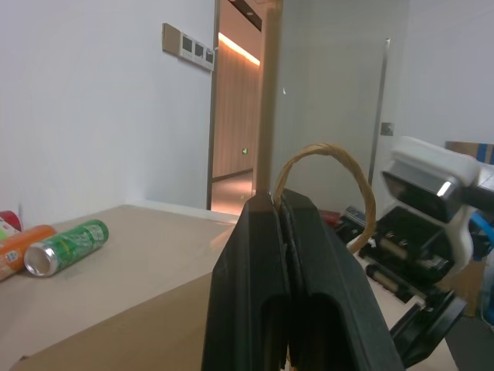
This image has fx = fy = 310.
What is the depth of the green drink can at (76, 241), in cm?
50.2
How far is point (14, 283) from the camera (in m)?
0.447
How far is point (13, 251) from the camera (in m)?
0.456
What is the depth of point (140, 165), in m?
0.956
